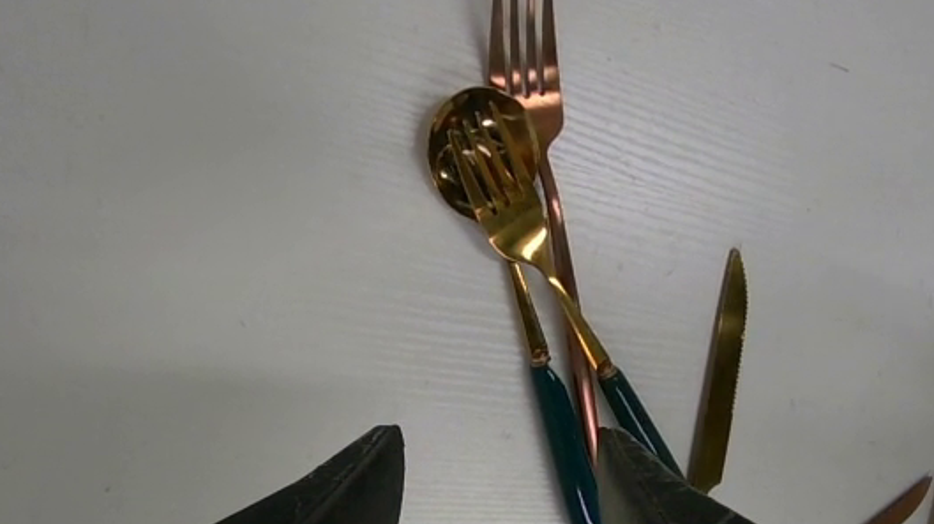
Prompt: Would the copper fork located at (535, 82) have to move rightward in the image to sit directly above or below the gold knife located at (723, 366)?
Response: Yes.

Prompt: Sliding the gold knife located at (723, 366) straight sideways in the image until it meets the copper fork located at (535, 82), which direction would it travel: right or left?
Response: Left.

